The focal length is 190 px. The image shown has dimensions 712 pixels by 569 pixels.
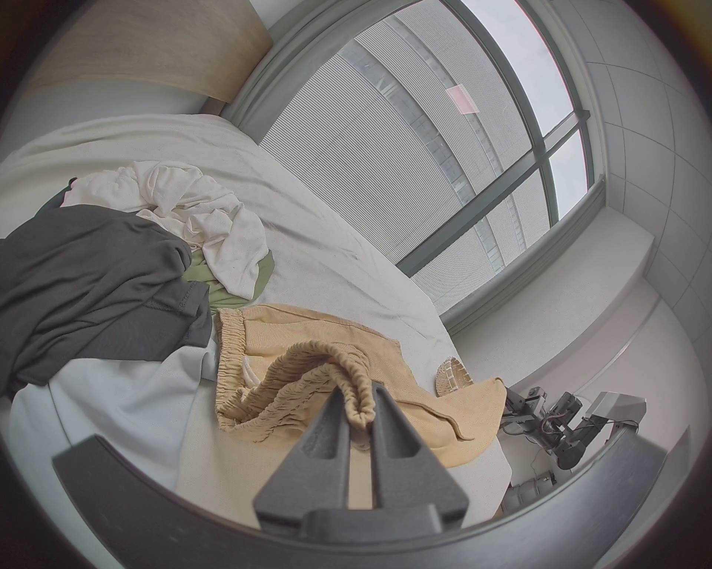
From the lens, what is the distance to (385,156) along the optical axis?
104.5cm

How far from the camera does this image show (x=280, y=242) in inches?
16.76

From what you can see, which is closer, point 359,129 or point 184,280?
point 184,280

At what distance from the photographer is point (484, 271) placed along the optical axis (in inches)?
63.97

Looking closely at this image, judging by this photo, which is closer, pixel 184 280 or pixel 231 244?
pixel 184 280

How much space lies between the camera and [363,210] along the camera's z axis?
1245 mm

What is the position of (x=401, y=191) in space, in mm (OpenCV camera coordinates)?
(315, -632, 1204)

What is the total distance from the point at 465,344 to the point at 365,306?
1858 millimetres

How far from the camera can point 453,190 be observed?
123.6cm

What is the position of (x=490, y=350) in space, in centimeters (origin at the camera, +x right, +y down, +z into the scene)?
(139.0, 67.2, 165.7)

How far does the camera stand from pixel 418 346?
672mm

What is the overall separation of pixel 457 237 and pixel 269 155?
1356 millimetres

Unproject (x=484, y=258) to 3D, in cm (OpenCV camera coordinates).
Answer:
(117.1, -23.7, 153.7)

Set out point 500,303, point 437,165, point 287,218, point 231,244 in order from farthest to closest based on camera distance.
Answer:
1. point 500,303
2. point 437,165
3. point 287,218
4. point 231,244

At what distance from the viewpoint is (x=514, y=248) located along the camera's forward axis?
1.513 metres

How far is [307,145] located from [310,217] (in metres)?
0.628

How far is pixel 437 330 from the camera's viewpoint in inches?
42.37

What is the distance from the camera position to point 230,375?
0.161 m

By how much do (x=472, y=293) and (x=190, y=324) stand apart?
2.027 metres

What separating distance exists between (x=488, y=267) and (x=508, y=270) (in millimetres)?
209

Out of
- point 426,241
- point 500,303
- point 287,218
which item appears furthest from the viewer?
point 500,303

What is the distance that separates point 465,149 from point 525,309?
1635 mm

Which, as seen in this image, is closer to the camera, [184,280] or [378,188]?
[184,280]
